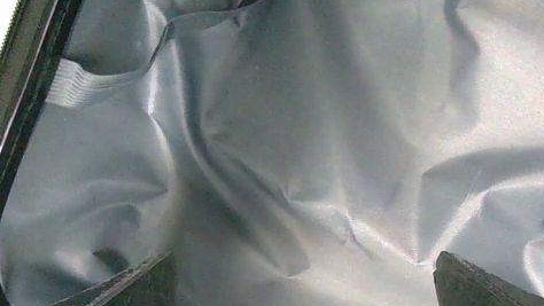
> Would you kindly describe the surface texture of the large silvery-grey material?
Shiny, creased and wrinkled
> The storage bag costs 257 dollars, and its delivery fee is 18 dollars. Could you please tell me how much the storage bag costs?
The storage bag costs 257 dollars.
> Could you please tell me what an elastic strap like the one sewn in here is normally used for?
It is normally used to hold items in place.
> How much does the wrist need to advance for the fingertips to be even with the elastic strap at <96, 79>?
10.1 centimeters
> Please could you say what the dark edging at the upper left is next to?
The dark edging is next to the silvery-grey material.
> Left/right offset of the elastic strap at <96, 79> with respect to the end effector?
left by 9.9 centimeters
